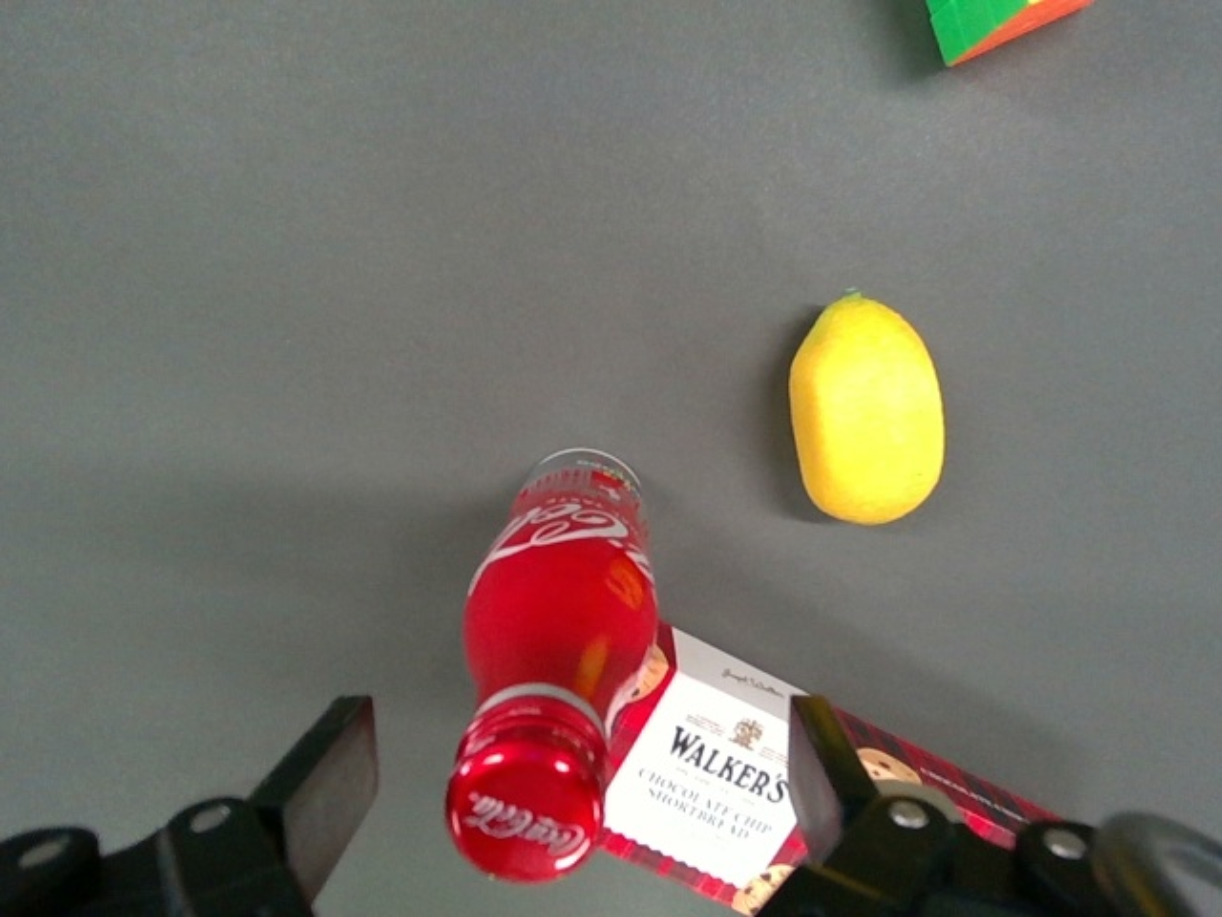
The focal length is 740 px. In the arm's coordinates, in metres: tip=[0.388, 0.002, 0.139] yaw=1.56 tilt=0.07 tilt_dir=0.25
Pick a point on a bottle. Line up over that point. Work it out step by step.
Bottle: pixel (562, 602)
Going straight down, the gripper lands at: (573, 712)
Gap right in the picture ~ -0.003 m
Gap up in the picture ~ 0.016 m
Picture right, in the arm's axes = (cos(yaw), sin(yaw)) = (cos(1.56), sin(1.56)) = (0.011, 1.000)
Picture up, in the arm's axes = (-sin(yaw), cos(yaw)) = (-1.000, 0.011)
Move = gap right * picture right + gap up * picture up = -0.003 * (0.011, 1.000) + 0.016 * (-1.000, 0.011) = (-0.016, -0.003) m
New position = tip + move = (0.388, 0.002) + (-0.016, -0.003) = (0.372, -0.001) m
Length of the move = sqrt((-0.016)**2 + (-0.003)**2) = 0.016 m
Lined up before the move (within 0.02 m)? 0.016 < 0.02, so yes
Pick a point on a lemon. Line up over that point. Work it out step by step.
Lemon: pixel (863, 381)
Going straight down, the gripper lands at: (573, 712)
Gap right in the picture ~ 0.094 m
Gap up in the picture ~ 0.058 m
Picture right, in the arm's axes = (cos(yaw), sin(yaw)) = (cos(1.56), sin(1.56)) = (0.011, 1.000)
Picture up, in the arm's axes = (-sin(yaw), cos(yaw)) = (-1.000, 0.011)
Move = gap right * picture right + gap up * picture up = 0.094 * (0.011, 1.000) + 0.058 * (-1.000, 0.011) = (-0.057, 0.095) m
New position = tip + move = (0.388, 0.002) + (-0.057, 0.095) = (0.331, 0.097) m
Length of the move = sqrt((-0.057)**2 + 0.095**2) = 0.111 m
Lined up before the move (within 0.02 m)? 0.111 >= 0.02, so no
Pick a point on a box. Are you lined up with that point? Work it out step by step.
Box: pixel (701, 816)
Going straight down, the gripper lands at: (573, 712)
Gap right in the picture ~ 0.041 m
Gap up in the picture ~ -0.113 m
Picture right, in the arm's axes = (cos(yaw), sin(yaw)) = (cos(1.56), sin(1.56)) = (0.011, 1.000)
Picture up, in the arm's axes = (-sin(yaw), cos(yaw)) = (-1.000, 0.011)
Move = gap right * picture right + gap up * picture up = 0.041 * (0.011, 1.000) + (-0.113) * (-1.000, 0.011) = (0.113, 0.040) m
New position = tip + move = (0.388, 0.002) + (0.113, 0.040) = (0.501, 0.042) m
Length of the move = sqrt(0.113**2 + 0.040**2) = 0.120 m
Lined up (within 0.02 m)? 0.120 >= 0.02, so no
